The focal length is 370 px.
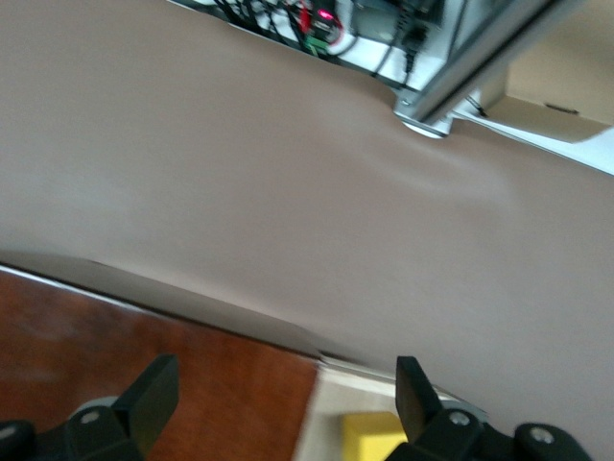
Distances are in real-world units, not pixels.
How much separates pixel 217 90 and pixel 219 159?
93 millimetres

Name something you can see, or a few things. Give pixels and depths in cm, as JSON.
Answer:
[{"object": "yellow block", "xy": [375, 437], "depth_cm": 39.7}]

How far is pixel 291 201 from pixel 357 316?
0.555 feet

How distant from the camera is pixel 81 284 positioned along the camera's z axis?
0.241m

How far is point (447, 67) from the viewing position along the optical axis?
37.8cm

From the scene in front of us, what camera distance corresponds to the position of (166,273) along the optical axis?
0.445m

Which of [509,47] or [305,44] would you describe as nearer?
[509,47]

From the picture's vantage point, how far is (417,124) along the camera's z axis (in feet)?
1.669

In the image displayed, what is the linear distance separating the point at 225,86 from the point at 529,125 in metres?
0.420

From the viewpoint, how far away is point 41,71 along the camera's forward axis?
453 millimetres

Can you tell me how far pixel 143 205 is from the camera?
0.451m

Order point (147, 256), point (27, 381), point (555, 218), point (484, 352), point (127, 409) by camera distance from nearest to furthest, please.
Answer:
1. point (127, 409)
2. point (27, 381)
3. point (147, 256)
4. point (484, 352)
5. point (555, 218)

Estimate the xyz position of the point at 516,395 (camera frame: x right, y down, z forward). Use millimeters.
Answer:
(275, 214, 491)

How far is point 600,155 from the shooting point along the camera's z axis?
0.553m

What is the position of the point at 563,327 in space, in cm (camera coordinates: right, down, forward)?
(35.3, 12.9, 51.3)

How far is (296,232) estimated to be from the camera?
47.4cm

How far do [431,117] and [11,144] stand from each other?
515mm

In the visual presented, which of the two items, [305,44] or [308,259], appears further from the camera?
[305,44]
